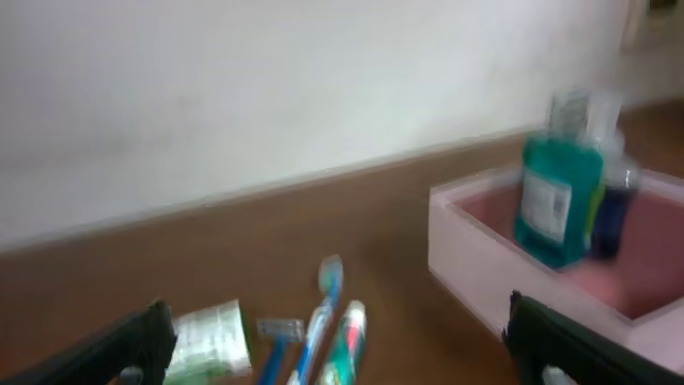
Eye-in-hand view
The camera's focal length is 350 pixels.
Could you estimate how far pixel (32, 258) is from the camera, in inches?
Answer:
20 in.
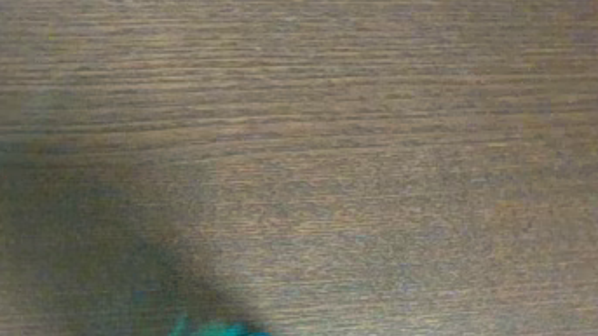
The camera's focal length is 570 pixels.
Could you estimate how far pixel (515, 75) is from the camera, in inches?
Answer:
11 in.
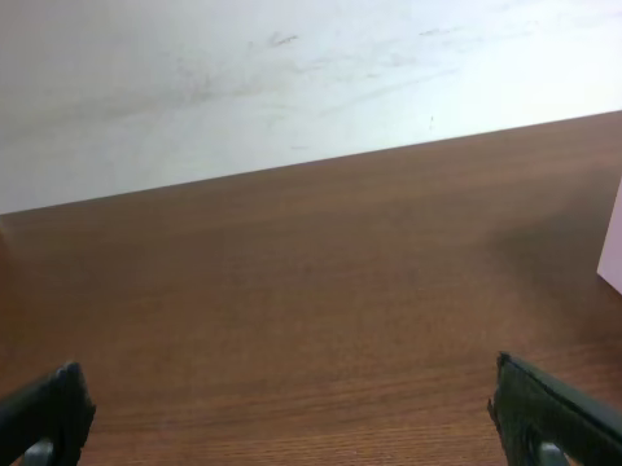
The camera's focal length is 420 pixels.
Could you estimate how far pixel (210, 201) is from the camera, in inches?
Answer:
22 in.
